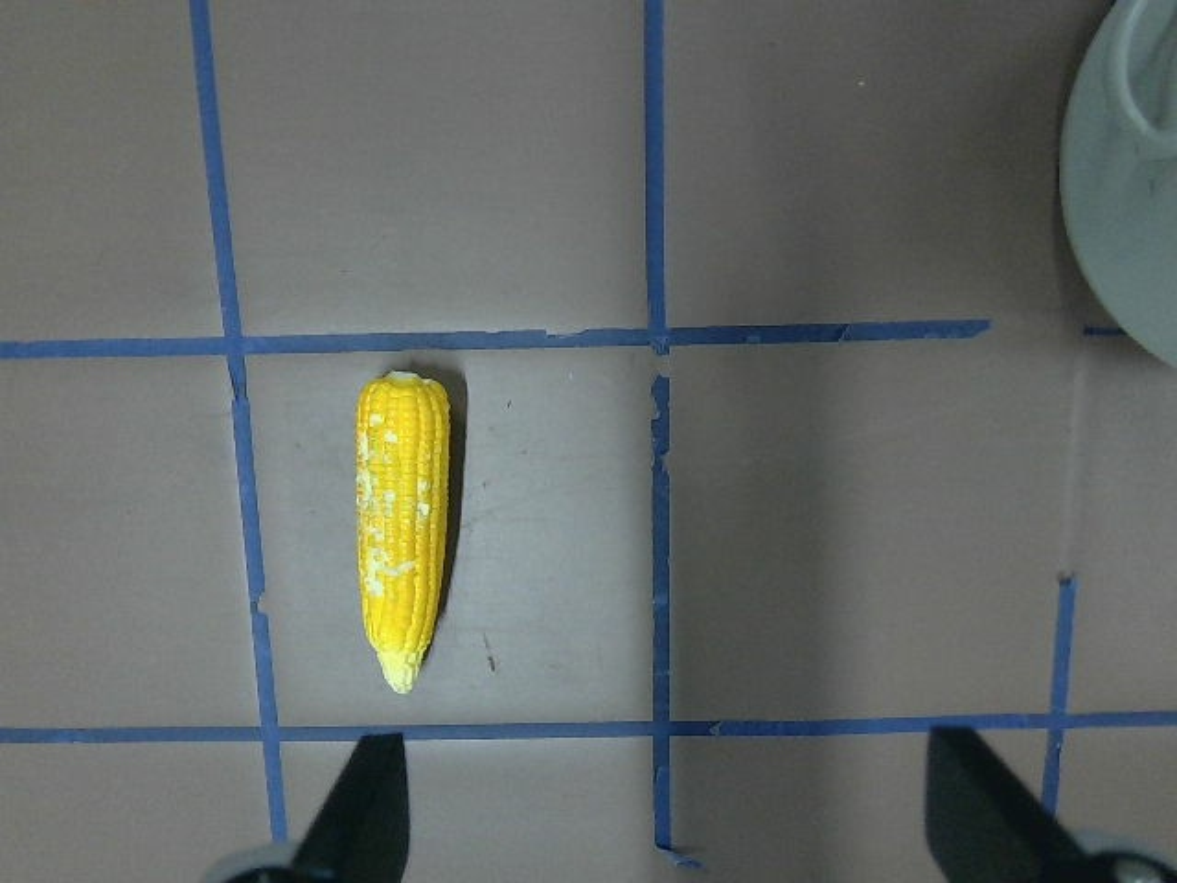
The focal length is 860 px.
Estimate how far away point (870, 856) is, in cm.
53.4
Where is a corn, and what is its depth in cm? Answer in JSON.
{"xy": [401, 414], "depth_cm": 44.1}
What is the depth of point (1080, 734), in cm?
51.8
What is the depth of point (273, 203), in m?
0.456
